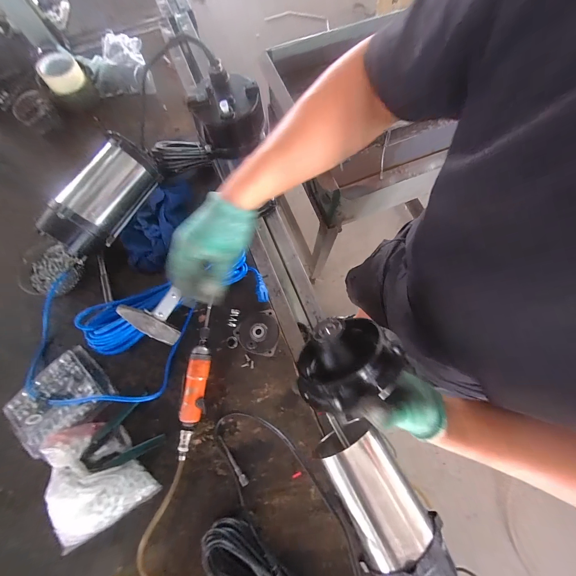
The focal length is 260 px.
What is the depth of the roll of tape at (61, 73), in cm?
66.9
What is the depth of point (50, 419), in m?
0.505
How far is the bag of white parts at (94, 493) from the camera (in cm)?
47.5
